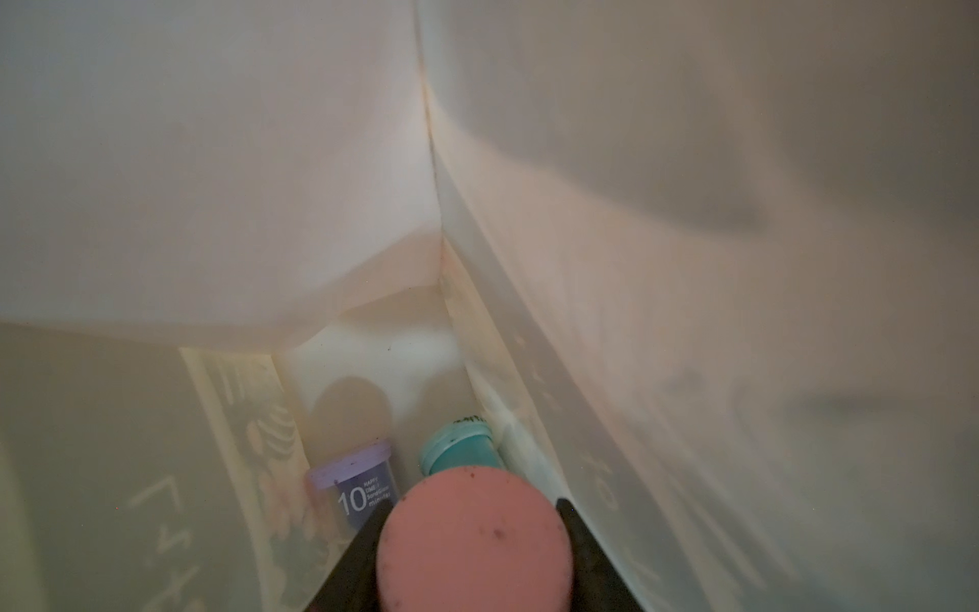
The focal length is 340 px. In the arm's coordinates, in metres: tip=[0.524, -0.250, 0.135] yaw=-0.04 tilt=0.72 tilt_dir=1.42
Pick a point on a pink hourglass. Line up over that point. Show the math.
Pink hourglass: pixel (474, 551)
Spot straight below the gripper: (477, 511)
Gap right in the picture ≈ -0.003 m
Gap up in the picture ≈ -0.001 m
Picture right, in the arm's axes = (cos(yaw), sin(yaw)) = (cos(-0.04), sin(-0.04)) = (0.999, -0.040)
Picture up, in the arm's axes = (-sin(yaw), cos(yaw)) = (0.040, 0.999)
Move = gap right × picture right + gap up × picture up = -0.003 × (0.999, -0.040) + (-0.001) × (0.040, 0.999) = (-0.003, -0.001) m
Target = tip + move = (0.524, -0.250) + (-0.003, -0.001) = (0.521, -0.251) m
Length of the move = √((-0.003)² + (-0.001)²) = 0.003 m
Lined up before the move (within 0.02 m)? 0.003 < 0.02, so yes
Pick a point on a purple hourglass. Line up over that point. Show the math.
Purple hourglass: pixel (360, 485)
Spot straight below the gripper: (477, 511)
Gap right in the picture ≈ -0.052 m
Gap up in the picture ≈ -0.010 m (as if seen from straight overhead; perspective puts the point's pixel above the landing spot)
Picture right, in the arm's axes = (cos(yaw), sin(yaw)) = (cos(-0.04), sin(-0.04)) = (0.999, -0.040)
Picture up, in the arm's axes = (-sin(yaw), cos(yaw)) = (0.040, 0.999)
Move = gap right × picture right + gap up × picture up = -0.052 × (0.999, -0.040) + (-0.010) × (0.040, 0.999) = (-0.052, -0.008) m
Target = tip + move = (0.524, -0.250) + (-0.052, -0.008) = (0.472, -0.258) m
Length of the move = √((-0.052)² + (-0.008)²) = 0.053 m
Lined up before the move (within 0.02 m)? 0.053 ≥ 0.02, so no
